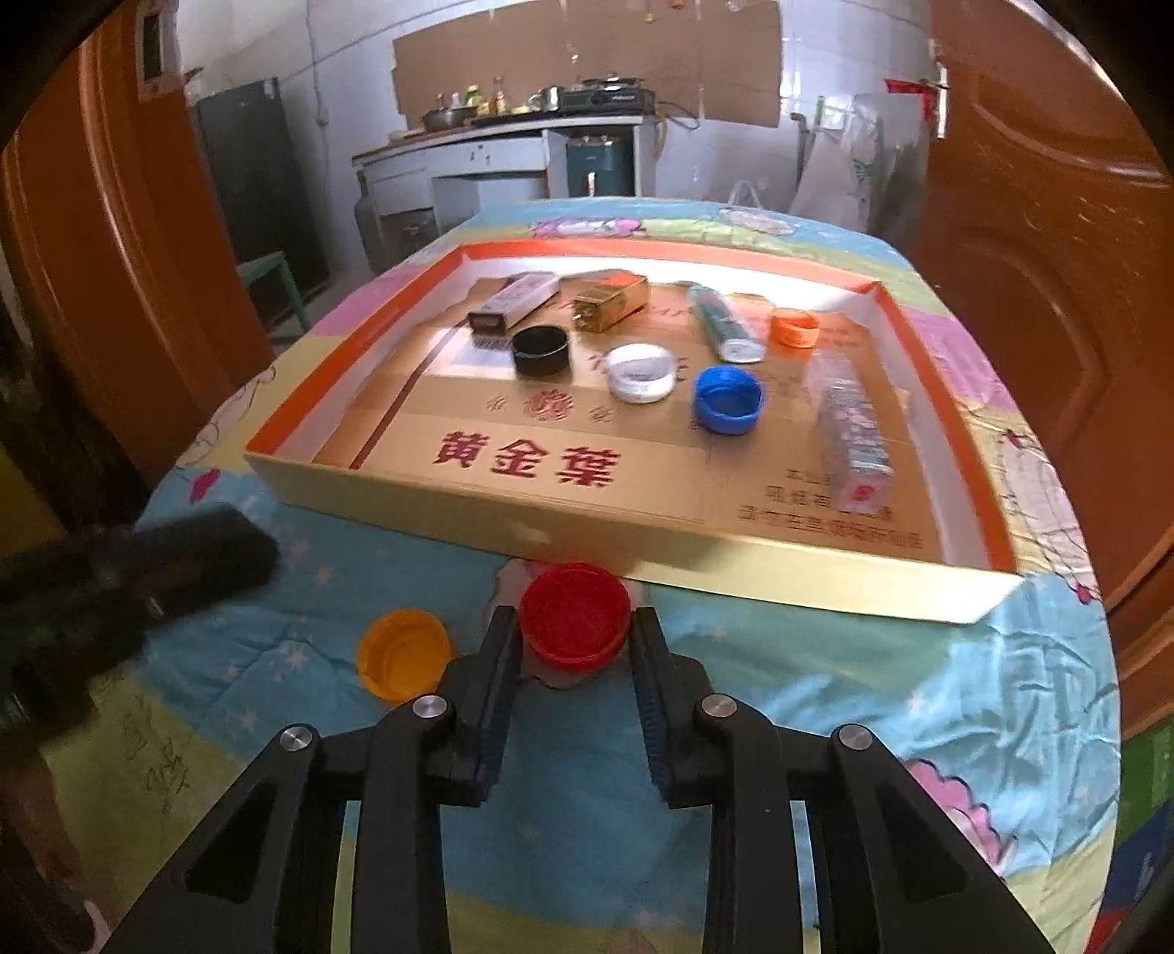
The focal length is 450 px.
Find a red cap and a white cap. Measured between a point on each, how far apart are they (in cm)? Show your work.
Red cap: pixel (577, 610), depth ~ 12.5 cm
White cap: pixel (642, 372), depth ~ 18.7 cm
Difference in the image plane ~ 9.0 cm
Depth difference = 18.7 - 12.5 = 6.2 cm
Straight-line distance = sqrt(difference in the image plane**2 + depth difference**2) = sqrt(9.0**2 + 6.2**2) = 10.9 cm
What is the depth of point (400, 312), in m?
0.24
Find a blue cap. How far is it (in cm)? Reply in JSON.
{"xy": [727, 395], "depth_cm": 18.4}
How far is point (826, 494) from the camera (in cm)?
15.6
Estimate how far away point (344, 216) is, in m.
2.02
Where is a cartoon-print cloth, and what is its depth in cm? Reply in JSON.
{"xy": [226, 680], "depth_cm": 12.4}
